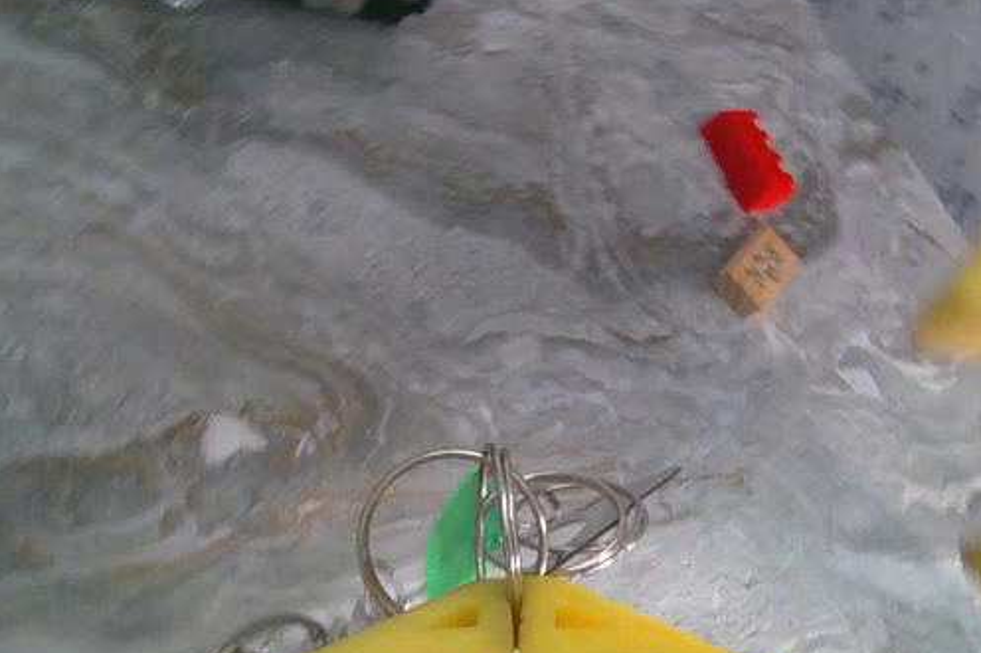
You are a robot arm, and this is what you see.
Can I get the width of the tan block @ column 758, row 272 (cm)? 3.3
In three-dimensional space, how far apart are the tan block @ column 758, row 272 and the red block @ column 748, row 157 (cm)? 8.3
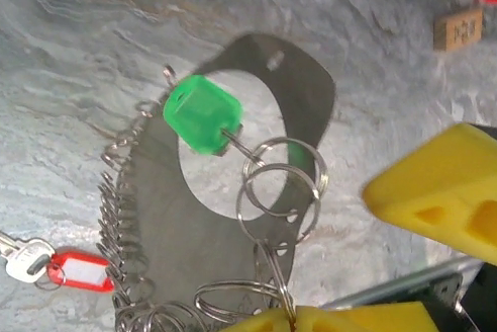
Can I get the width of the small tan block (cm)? 3.4
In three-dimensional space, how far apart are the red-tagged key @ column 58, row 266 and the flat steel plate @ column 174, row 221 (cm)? 7.6
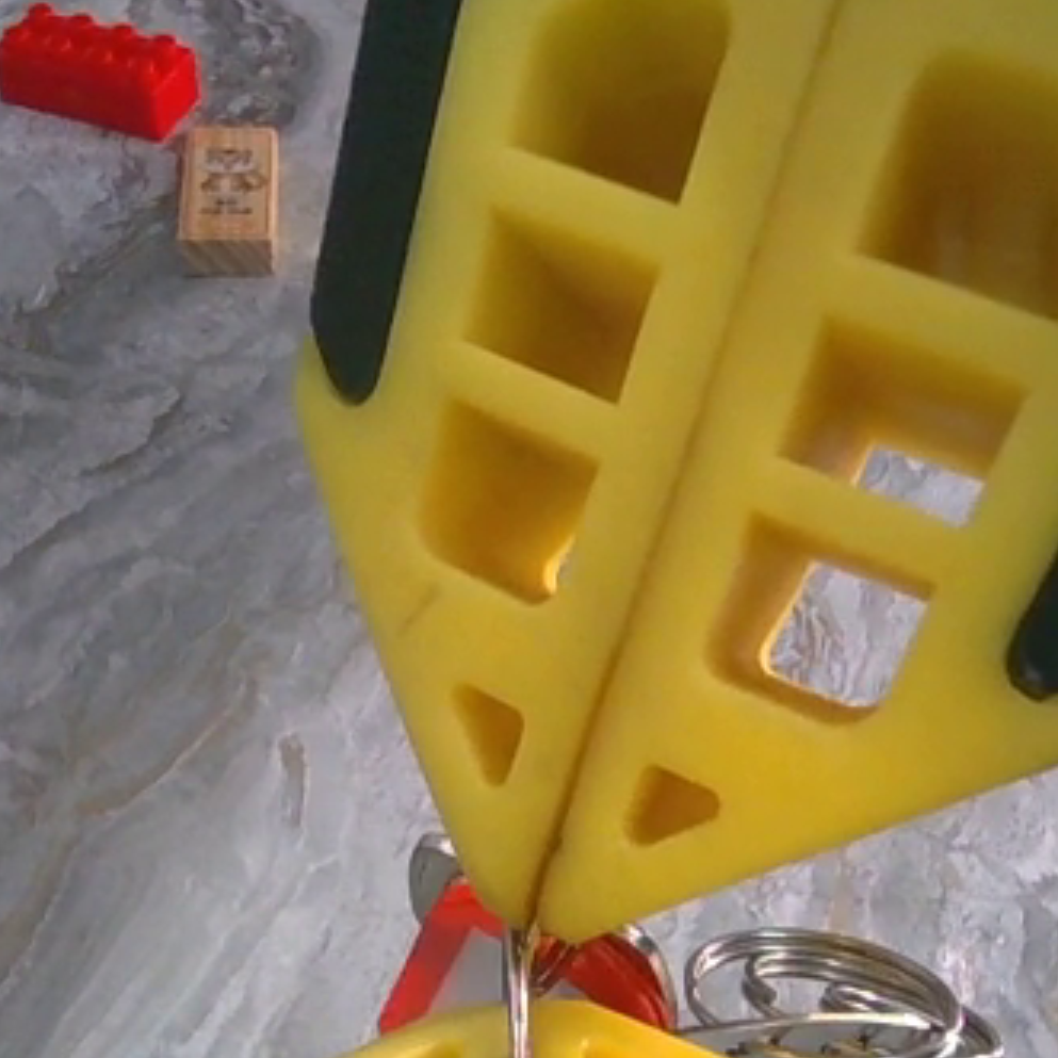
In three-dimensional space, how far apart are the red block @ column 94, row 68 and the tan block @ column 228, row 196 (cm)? 7.9
